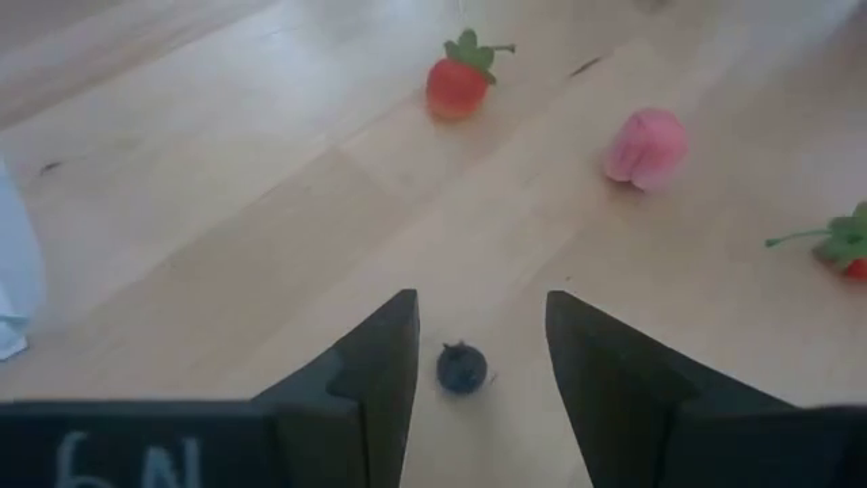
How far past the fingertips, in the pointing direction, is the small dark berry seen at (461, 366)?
The gripper's remaining advance to be level with the small dark berry seen at (461, 366) is 20 mm.
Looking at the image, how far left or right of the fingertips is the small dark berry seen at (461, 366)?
The lateral offset of the small dark berry seen at (461, 366) from the gripper fingertips is 2 mm left.
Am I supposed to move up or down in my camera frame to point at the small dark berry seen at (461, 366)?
To face the small dark berry seen at (461, 366) head-on, the arm should shift in its camera frame down.
